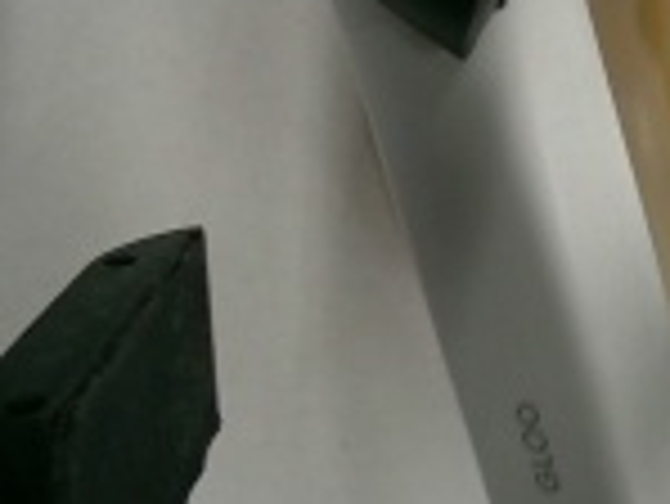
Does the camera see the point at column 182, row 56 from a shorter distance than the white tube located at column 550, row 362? no
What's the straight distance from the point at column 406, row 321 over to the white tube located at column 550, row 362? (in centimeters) 12.1 cm
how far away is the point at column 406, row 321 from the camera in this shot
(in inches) 8.4 in
